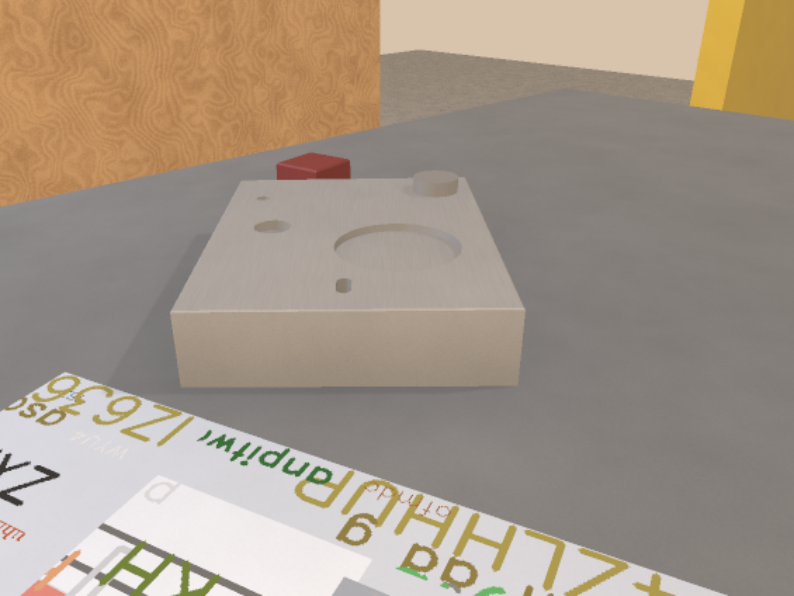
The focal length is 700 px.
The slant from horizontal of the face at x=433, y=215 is 0°.
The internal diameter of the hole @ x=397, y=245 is 4.7 cm.
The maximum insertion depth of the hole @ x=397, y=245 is 0.3 cm.
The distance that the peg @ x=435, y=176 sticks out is 0.6 cm.
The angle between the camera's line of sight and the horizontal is 26°.
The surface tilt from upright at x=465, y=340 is 0°.
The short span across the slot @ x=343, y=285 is 0.5 cm.
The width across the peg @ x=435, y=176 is 2.0 cm.
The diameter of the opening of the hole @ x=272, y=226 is 1.5 cm.
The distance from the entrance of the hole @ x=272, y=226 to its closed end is 0.4 cm.
